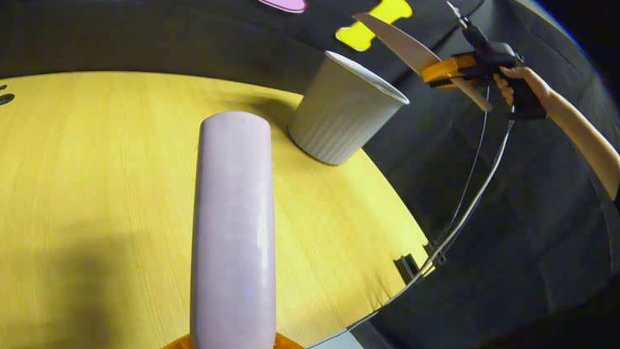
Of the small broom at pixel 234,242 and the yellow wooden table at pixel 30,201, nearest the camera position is the small broom.
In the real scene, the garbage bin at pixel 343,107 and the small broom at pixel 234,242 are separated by 47.8 cm, point to point.
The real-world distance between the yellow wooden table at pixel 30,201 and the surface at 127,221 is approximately 14.5 cm.
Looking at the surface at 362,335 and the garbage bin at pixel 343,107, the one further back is the surface at 362,335.
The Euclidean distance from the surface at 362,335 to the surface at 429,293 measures 49.6 cm.
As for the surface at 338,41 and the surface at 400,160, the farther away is the surface at 400,160.
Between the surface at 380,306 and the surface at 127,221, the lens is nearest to the surface at 127,221.
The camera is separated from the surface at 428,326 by 87.7 cm.
